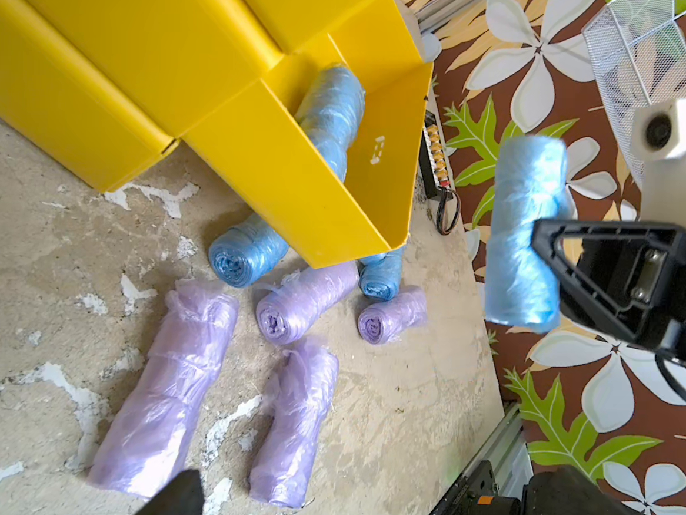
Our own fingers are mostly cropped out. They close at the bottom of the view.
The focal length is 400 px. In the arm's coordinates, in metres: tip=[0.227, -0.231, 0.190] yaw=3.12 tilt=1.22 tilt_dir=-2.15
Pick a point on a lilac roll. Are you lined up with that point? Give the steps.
Lilac roll: at (142, 455)
Where the gripper would land if lowered straight down: (69, 483)
Error right in the picture ≈ 0.015 m
Error up in the picture ≈ 0.010 m
Picture right, in the arm's axes = (cos(yaw), sin(yaw)) = (cos(3.12), sin(3.12)) = (-1.000, 0.022)
Picture up, in the arm's axes = (-sin(yaw), cos(yaw)) = (-0.022, -1.000)
Move = error right * picture right + error up * picture up = 0.015 * (-1.000, 0.022) + 0.010 * (-0.022, -1.000) = (-0.015, -0.010) m
New position = tip + move = (0.227, -0.231) + (-0.015, -0.010) = (0.212, -0.241) m
Distance to move = sqrt((-0.015)^2 + (-0.010)^2) = 0.018 m
Lined up (within 0.02 m)? 0.018 < 0.02, so yes
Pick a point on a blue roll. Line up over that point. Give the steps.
Blue roll: at (522, 286)
Where the gripper would land if lowered straight down: (69, 483)
Error right in the picture ≈ 0.123 m
Error up in the picture ≈ 0.091 m
Picture right, in the arm's axes = (cos(yaw), sin(yaw)) = (cos(3.12), sin(3.12)) = (-1.000, 0.022)
Picture up, in the arm's axes = (-sin(yaw), cos(yaw)) = (-0.022, -1.000)
Move = error right * picture right + error up * picture up = 0.123 * (-1.000, 0.022) + 0.091 * (-0.022, -1.000) = (-0.125, -0.088) m
New position = tip + move = (0.227, -0.231) + (-0.125, -0.088) = (0.102, -0.319) m
Distance to move = sqrt((-0.125)^2 + (-0.088)^2) = 0.153 m
Lined up before moving (within 0.02 m)? 0.153 >= 0.02, so no
